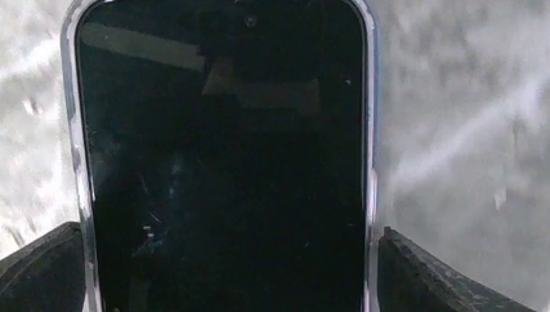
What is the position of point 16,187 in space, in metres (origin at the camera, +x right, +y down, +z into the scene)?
(-0.072, 0.009, 0.152)

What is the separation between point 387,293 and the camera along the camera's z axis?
133 millimetres

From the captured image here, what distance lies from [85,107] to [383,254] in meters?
0.082

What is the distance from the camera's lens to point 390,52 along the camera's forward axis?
0.145 metres

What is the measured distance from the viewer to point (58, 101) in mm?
147

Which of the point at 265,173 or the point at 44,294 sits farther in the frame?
the point at 265,173

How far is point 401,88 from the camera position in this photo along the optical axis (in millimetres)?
146

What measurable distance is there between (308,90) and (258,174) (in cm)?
2.4

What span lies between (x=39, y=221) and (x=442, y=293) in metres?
0.111

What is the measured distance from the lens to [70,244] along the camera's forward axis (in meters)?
0.127

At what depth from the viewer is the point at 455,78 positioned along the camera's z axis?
0.478 feet

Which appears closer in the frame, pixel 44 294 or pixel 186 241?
pixel 44 294

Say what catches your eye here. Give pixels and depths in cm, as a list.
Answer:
- phone [226, 155]: 14.0 cm

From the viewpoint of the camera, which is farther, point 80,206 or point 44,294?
point 80,206

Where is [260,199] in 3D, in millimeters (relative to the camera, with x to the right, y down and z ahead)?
(-4, 11, 142)

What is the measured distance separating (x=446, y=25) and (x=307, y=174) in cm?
5.2

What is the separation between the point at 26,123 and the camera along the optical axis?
148 mm

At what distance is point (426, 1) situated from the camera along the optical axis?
0.142 metres
